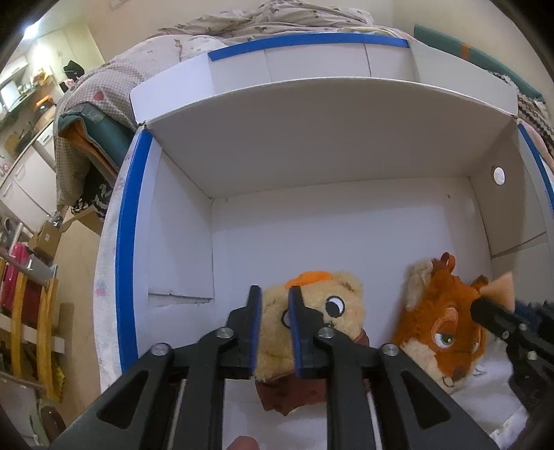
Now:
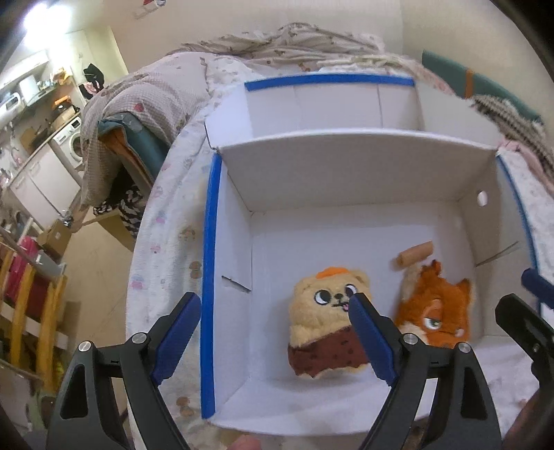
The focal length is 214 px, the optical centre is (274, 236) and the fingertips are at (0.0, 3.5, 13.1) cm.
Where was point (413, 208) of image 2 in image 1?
[417, 185]
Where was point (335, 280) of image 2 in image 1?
[312, 292]
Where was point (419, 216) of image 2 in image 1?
[423, 195]
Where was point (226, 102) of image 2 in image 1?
[173, 69]
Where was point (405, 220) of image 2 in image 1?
[407, 200]
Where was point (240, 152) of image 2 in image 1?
[173, 123]
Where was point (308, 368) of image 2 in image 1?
[277, 406]
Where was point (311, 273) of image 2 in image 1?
[280, 281]
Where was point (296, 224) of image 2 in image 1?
[267, 210]
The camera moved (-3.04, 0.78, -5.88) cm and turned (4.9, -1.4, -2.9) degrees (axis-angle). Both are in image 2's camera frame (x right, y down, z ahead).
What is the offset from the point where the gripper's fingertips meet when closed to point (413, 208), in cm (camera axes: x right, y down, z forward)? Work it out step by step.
Same point in image 1: (417, 185)
Lens distortion: too large to triangulate
Depth ≈ 25.2 cm
Right of the camera ≈ 19.5 cm
Down from the camera ≈ -3.9 cm
From the fingertips = (right, down, depth) − fingertips = (19.5, -3.9, 25.2) − (0.0, 3.5, 13.1) = (19.5, -7.4, 12.1) cm
Between the fingers? no
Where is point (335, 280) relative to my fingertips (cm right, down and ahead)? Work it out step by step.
Same point in image 1: (312, 292)
Lens distortion: small
With the camera's turn undone = (312, 292) rotated by (-4.9, 1.4, 2.9) degrees = (315, 314)
Disparity in y = 314 − 280 = 34 px
Pixels from centre = 314 − 236 = 78 px
Depth = (focal length × move down − pixels from centre × move ahead) / disparity = (214 × 0.78 − 78 × (-5.88)) / 34 = (166.92 − (-458.64)) / 34 = 625.56 / 34 = 18.4 cm
Right of the camera ≈ 5.5 cm
Down from the camera ≈ 4.0 cm
From the fingertips = (right, down, depth) − fingertips = (5.5, 4.0, 18.4) − (0.0, 3.5, 13.1) = (5.5, 0.5, 5.3) cm
Between the fingers? no
